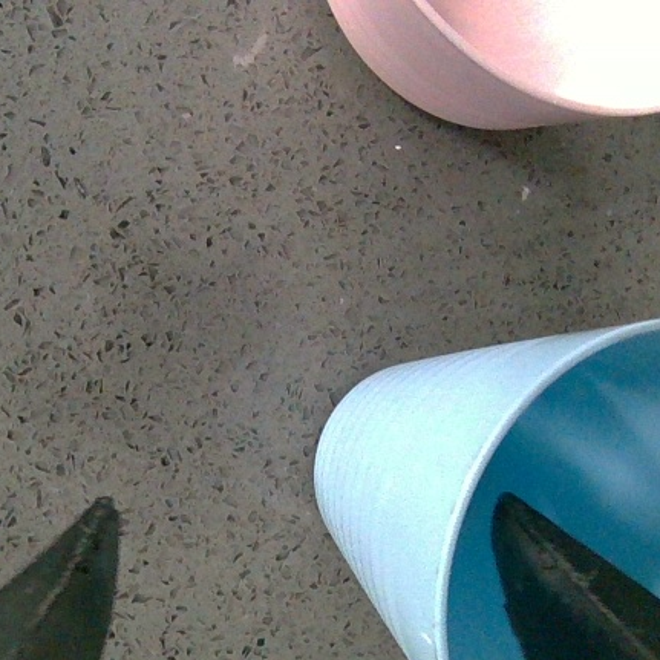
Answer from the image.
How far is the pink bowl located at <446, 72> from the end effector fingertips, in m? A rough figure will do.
approximately 0.10 metres
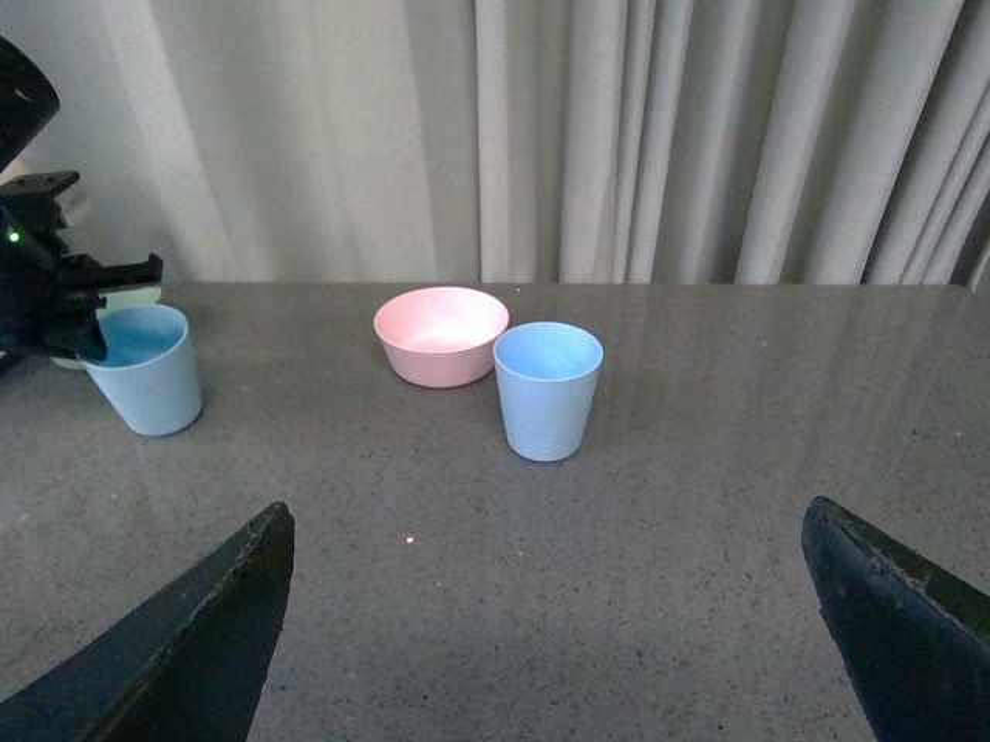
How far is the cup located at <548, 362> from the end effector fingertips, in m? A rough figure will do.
approximately 0.38 metres
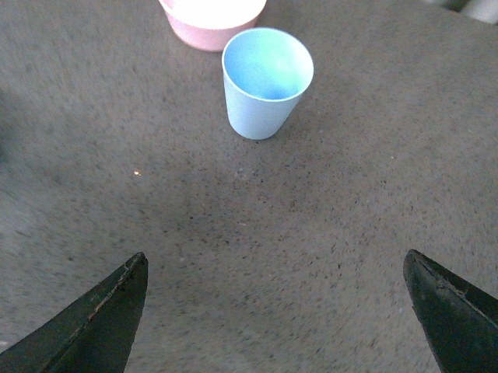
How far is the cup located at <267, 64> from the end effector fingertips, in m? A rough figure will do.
approximately 0.24 metres
